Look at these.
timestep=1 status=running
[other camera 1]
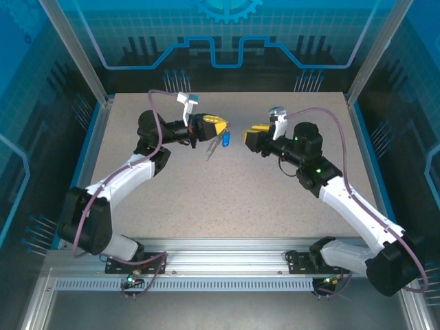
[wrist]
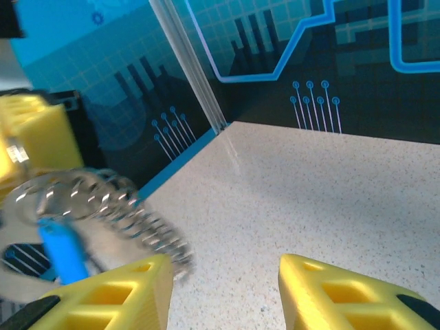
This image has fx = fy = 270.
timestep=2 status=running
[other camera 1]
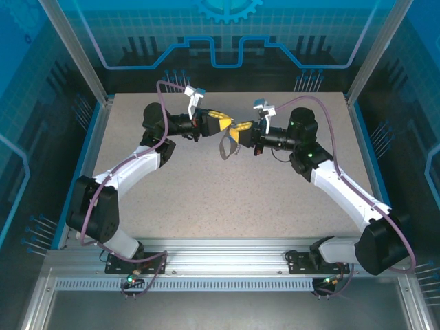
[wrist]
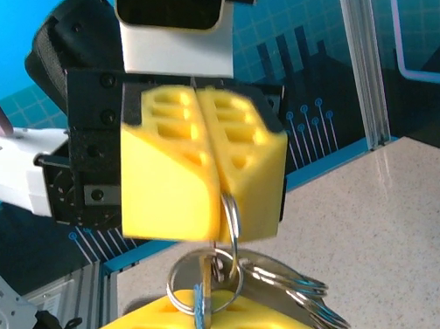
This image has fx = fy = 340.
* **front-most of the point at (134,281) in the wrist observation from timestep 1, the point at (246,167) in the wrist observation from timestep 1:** the point at (134,281) in the wrist observation from timestep 1
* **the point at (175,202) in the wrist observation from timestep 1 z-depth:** 67.5 centimeters
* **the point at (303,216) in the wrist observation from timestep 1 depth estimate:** 48.8 centimeters
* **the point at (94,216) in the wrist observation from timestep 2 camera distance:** 25.7 centimeters
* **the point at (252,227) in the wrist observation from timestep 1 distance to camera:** 51.6 centimeters
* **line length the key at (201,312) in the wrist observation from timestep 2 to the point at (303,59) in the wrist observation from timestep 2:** 75.3 centimeters
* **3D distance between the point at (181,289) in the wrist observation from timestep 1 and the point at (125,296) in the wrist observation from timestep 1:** 44.3 centimeters
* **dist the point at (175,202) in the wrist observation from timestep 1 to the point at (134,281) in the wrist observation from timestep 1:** 61.3 centimeters
